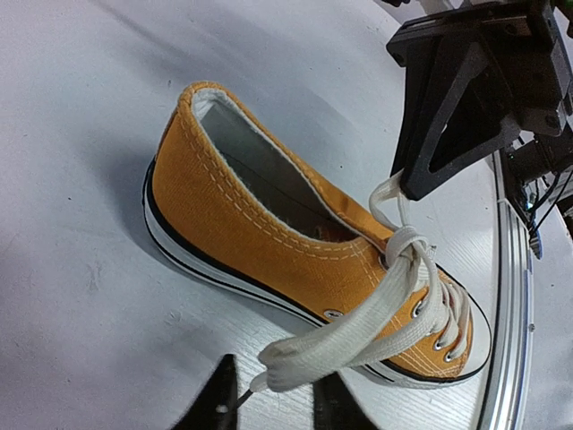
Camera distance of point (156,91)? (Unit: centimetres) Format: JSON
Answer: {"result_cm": 17.2}
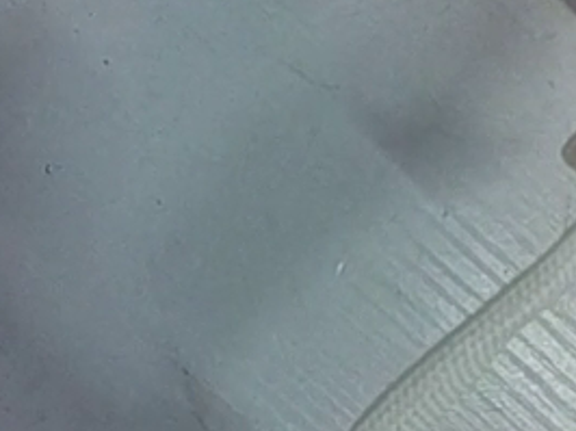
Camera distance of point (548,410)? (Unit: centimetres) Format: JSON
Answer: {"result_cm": 14.6}
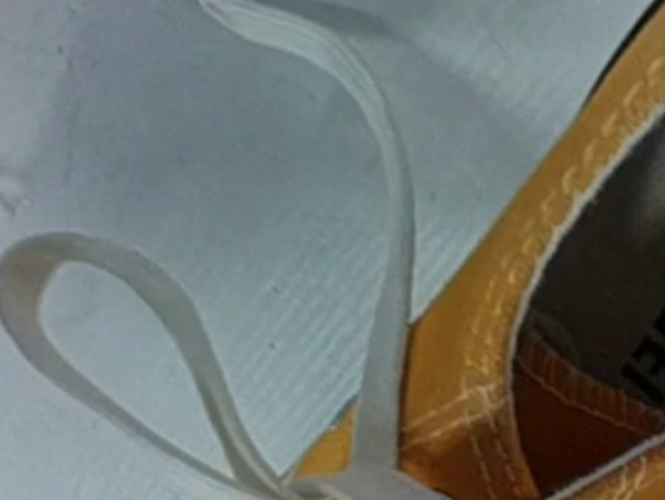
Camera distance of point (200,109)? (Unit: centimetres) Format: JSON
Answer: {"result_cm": 20.6}
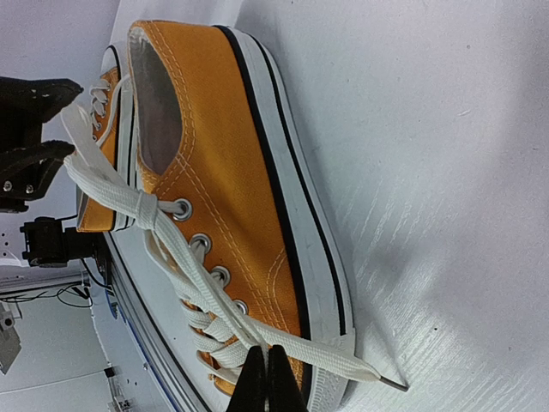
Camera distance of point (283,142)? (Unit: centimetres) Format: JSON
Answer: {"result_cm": 13.5}
